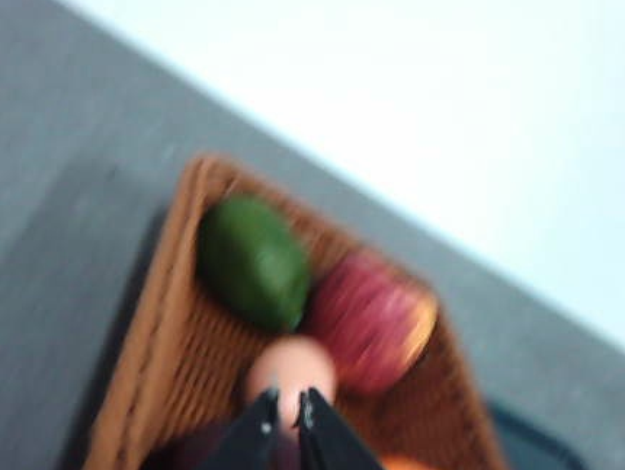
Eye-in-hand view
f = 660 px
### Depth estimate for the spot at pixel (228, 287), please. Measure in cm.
36.7 centimetres

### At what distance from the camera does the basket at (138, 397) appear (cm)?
21.5 centimetres

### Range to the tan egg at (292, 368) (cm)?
31.1 centimetres

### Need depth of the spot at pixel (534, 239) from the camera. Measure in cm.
83.8 centimetres

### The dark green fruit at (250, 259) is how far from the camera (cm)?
36.1 centimetres

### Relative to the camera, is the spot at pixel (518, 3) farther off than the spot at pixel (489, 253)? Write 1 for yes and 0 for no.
0

